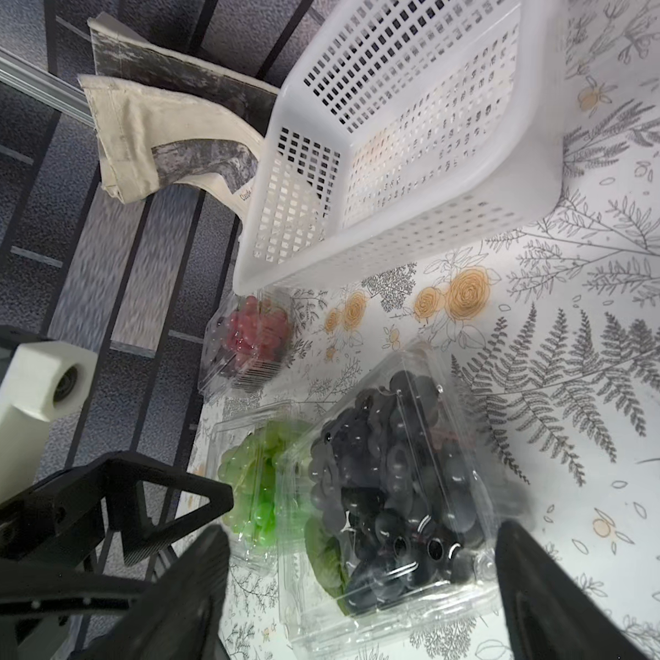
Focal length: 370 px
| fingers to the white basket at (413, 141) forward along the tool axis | 0.364 meters |
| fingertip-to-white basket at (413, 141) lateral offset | right: 0.056 meters |
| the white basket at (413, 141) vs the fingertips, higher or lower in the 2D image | higher |
